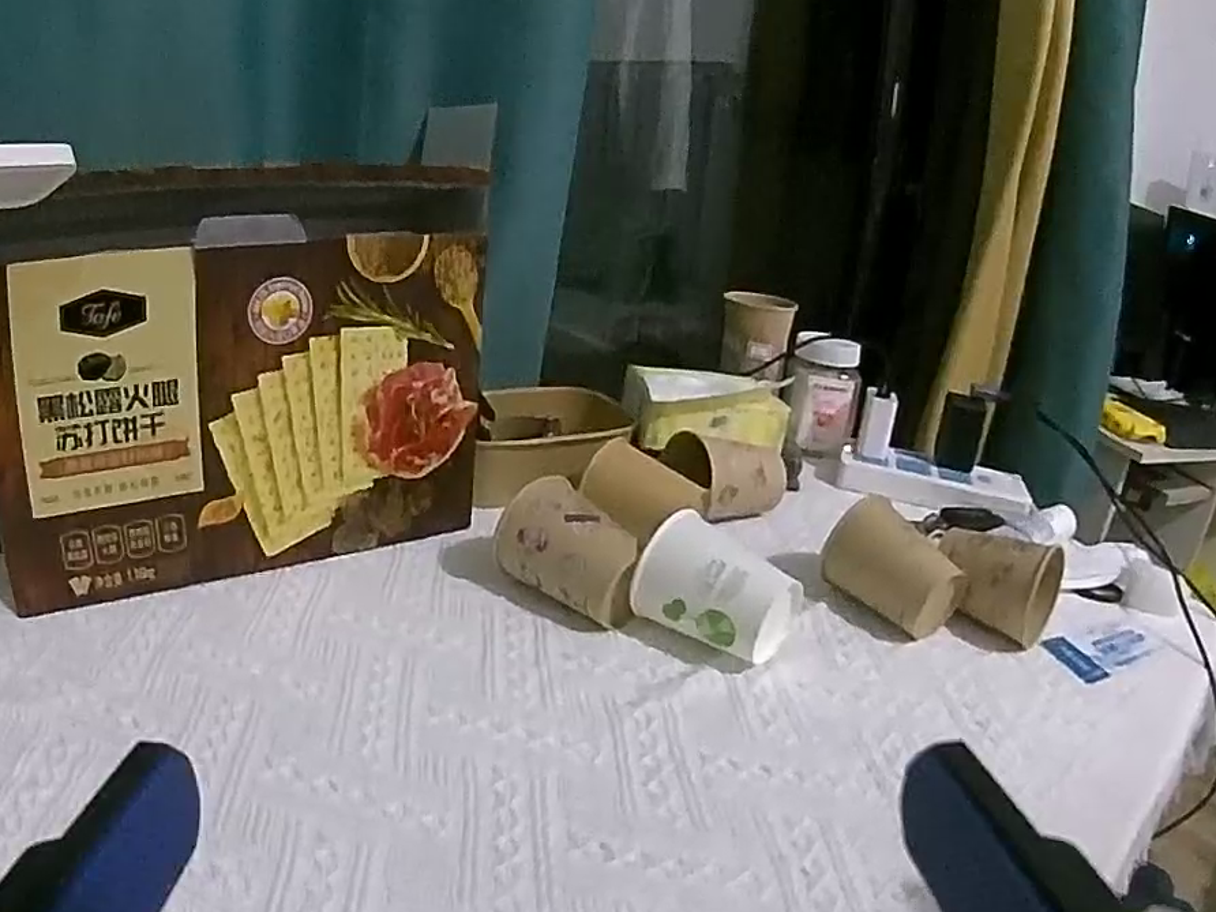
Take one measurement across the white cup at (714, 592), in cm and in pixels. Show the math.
Physical size ≈ 6.0 cm
Edges: (694, 638), (738, 542)
Size in the image = √((738 − 694)² + (638 − 542)²) = 106 px
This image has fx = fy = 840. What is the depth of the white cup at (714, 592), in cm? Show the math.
Distance from the camera = focal length × physical size ÷ size in the image = 840 × 6.0 ÷ 106 = 47.5 cm
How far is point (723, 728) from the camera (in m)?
0.429
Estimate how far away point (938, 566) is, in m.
0.497
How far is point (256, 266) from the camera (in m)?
0.453
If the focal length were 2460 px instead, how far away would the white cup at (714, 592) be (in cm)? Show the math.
Distance from the camera = focal length × physical size ÷ size in the image = 2460 × 6.0 ÷ 106 = 139.2 cm
